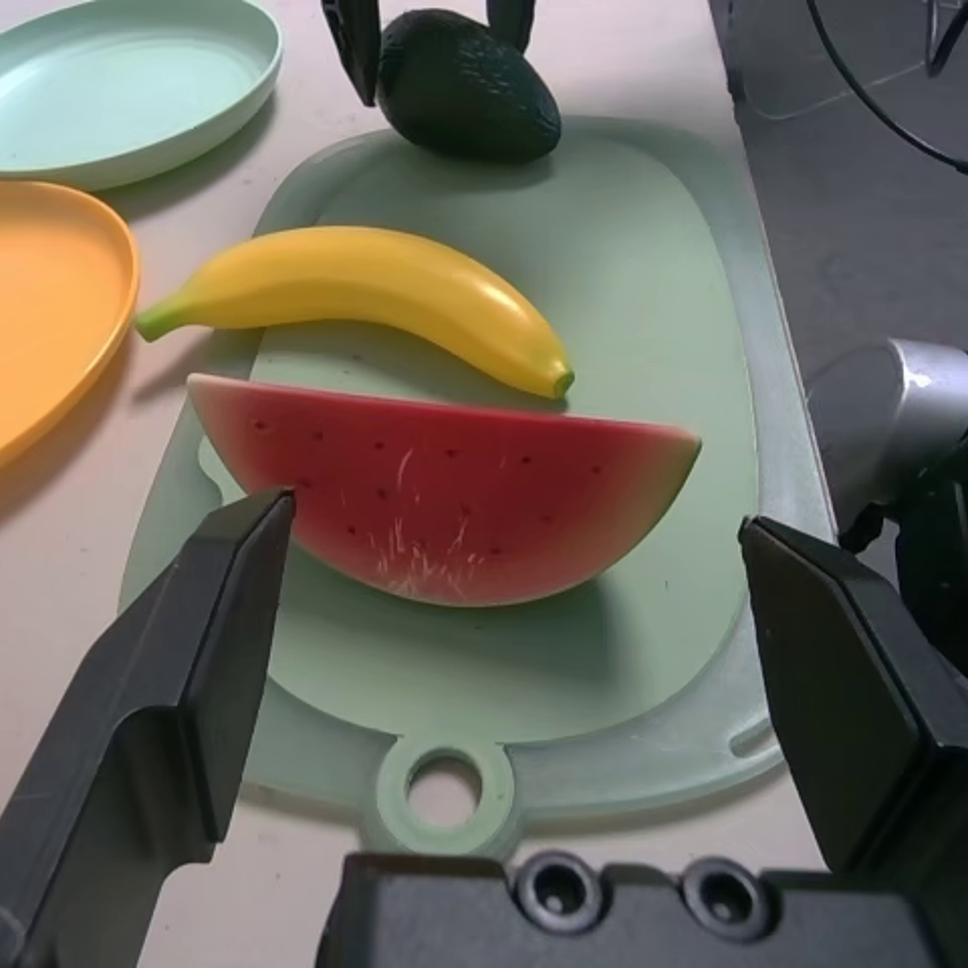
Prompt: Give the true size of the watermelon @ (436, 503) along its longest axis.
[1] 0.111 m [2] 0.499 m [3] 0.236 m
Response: [1] 0.111 m

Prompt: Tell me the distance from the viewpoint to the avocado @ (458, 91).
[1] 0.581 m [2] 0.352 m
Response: [2] 0.352 m

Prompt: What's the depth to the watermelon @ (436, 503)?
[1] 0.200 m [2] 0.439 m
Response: [1] 0.200 m

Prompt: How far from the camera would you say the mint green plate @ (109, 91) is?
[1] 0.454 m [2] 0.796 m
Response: [1] 0.454 m

